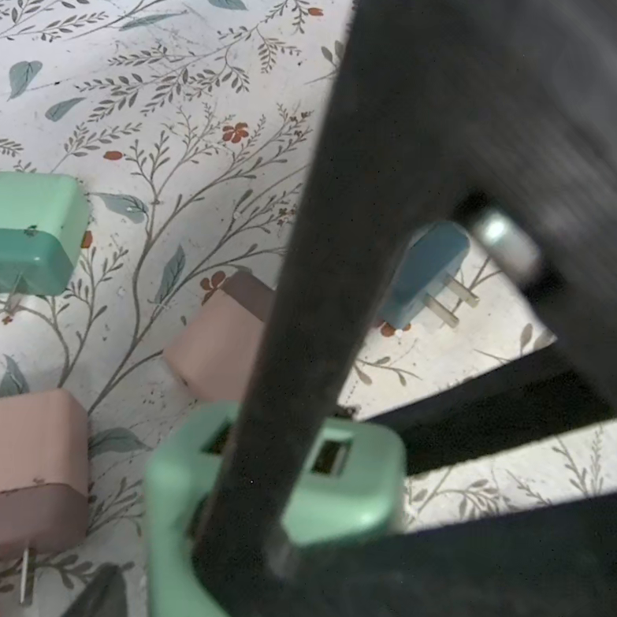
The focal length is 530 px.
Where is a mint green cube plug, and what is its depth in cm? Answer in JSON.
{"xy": [29, 220], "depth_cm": 22.1}
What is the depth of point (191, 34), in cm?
32.5
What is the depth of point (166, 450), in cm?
8.5
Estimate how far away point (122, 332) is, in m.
0.224
